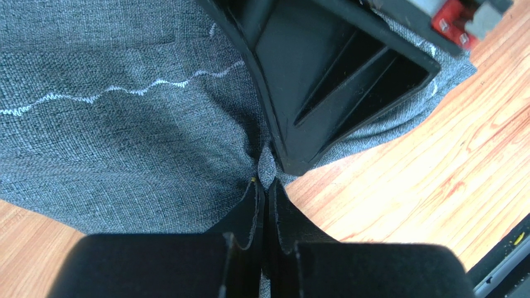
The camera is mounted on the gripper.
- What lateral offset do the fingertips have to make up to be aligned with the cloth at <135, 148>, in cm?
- 6.7 cm to the left
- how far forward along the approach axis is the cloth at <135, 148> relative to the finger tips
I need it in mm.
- 6 mm
